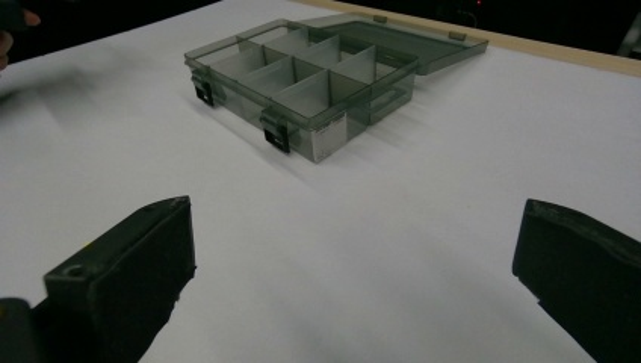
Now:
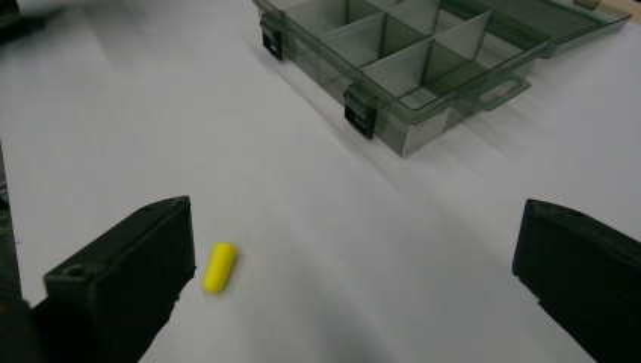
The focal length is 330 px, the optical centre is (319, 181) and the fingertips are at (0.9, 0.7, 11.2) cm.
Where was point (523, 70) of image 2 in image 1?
[405, 84]
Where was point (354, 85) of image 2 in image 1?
[266, 110]
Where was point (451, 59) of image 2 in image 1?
[351, 85]
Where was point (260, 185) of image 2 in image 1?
[196, 203]
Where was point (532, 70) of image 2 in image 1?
[415, 85]
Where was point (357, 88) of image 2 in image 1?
[268, 112]
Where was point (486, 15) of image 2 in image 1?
[371, 49]
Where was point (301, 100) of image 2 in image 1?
[231, 134]
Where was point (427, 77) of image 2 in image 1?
[334, 101]
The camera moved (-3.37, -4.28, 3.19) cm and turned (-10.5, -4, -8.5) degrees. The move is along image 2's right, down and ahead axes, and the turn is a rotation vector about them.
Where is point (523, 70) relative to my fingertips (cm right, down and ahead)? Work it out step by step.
Match in image 1: (405, 84)
Lens distortion: small
Corrected for the turn = (405, 84) rotated by (10.5, 4, 8.5) degrees = (457, 28)
Disparity in x = 457 - 523 = -66 px
Pixels from centre = 457 - 319 = 138 px
Depth = (focal length * move right - pixels from centre * move ahead) / disparity = (330 * (-3.37) - 138 * 3.19) / (-66) = (-1112.1 - 440.22) / (-66) = -1552.32 / (-66) = 23.5 cm
Right of the camera: about 14.7 cm
Down from the camera: about -8.0 cm
From the fingertips = (right, down, depth) - fingertips = (14.7, -8.0, 23.5) - (0.9, 0.7, 11.2) = (13.8, -8.7, 12.3) cm
Is that point where the fingertips would close? no
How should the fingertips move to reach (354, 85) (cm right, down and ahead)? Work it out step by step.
Match in image 1: (266, 110)
Lens distortion: small
Corrected for the turn = (266, 110) rotated by (10.5, 4, 8.5) degrees = (303, 39)
Disparity in x = 303 - 354 = -51 px
Pixels from centre = 303 - 319 = -16 px
Depth = (focal length * move right - pixels from centre * move ahead) / disparity = (330 * (-3.37) - (-16) * 3.19) / (-51) = (-1112.1 - (-51.04)) / (-51) = -1061.06 / (-51) = 20.8 cm
Right of the camera = (x - centre x) * depth / focal length = (354 - 319) * 20.8 / 330 = 2.2 cm
Down from the camera = (y - centre y) * depth / focal length = (85 - 181) * 20.8 / 330 = -6.1 cm
From the fingertips = (right, down, depth) - fingertips = (2.2, -6.1, 20.8) - (0.9, 0.7, 11.2) = (1.3, -6.8, 9.6) cm
Is that point where the fingertips would close? no
